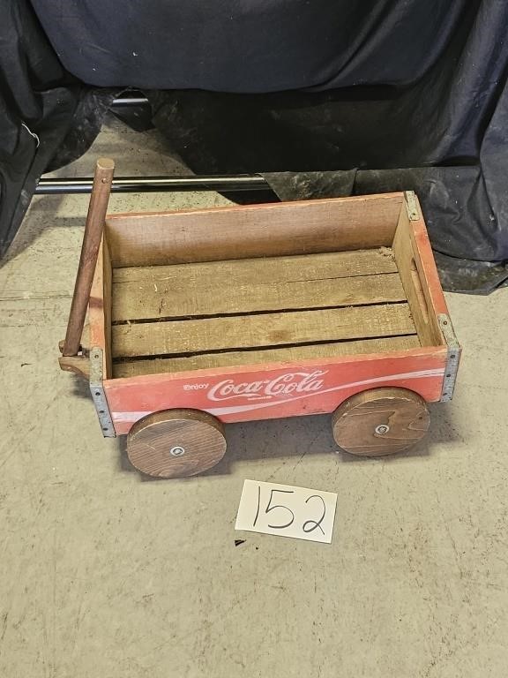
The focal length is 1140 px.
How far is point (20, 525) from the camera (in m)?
1.50
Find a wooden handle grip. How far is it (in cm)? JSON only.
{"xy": [88, 253], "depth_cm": 139.6}
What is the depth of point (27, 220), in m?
1.83
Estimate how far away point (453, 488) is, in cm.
152.4
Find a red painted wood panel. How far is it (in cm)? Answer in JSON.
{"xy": [273, 387], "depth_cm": 142.6}
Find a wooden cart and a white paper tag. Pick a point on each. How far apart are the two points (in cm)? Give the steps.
Wooden cart: pixel (261, 323), depth ≈ 156.6 cm
White paper tag: pixel (287, 511), depth ≈ 150.8 cm
Difference in the image plane ≈ 25.1 cm
Depth difference = 156.6 − 150.8 = 5.8 cm
Total distance = √(difference in the image plane² + depth difference²) = √(25.1² + 5.8²) = 25.8 cm
